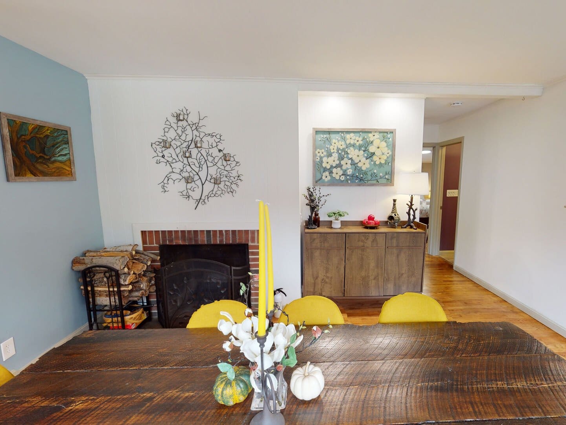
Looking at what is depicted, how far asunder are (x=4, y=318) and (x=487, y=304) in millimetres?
4303

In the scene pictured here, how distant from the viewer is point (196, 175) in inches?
115

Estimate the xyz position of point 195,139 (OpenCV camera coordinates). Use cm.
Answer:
(-83, -73, 287)

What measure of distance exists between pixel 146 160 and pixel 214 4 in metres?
1.77

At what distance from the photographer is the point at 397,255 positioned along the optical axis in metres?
3.01

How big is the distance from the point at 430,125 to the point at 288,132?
320cm

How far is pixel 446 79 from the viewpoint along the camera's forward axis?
2.50 m

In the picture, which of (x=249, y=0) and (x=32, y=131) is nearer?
(x=249, y=0)

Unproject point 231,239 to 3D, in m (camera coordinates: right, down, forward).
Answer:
(-0.51, 0.28, 2.98)

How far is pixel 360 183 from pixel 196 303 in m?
2.24

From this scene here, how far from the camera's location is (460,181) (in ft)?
13.0

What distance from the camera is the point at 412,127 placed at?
3.20 m

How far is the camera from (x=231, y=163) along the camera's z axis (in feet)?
9.45

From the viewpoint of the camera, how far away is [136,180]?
2989 millimetres

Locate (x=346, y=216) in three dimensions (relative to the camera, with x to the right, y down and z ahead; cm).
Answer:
(83, 5, 340)

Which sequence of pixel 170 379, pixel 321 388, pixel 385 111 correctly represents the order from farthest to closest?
1. pixel 385 111
2. pixel 170 379
3. pixel 321 388

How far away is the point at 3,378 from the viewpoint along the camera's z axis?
52.0 inches

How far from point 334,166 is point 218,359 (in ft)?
8.51

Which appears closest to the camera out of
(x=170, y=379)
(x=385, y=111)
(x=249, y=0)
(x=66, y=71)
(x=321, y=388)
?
(x=321, y=388)

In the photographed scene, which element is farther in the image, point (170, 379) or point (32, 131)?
point (32, 131)

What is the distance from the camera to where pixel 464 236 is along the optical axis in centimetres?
384

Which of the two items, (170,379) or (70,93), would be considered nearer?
(170,379)

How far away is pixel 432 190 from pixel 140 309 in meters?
4.63
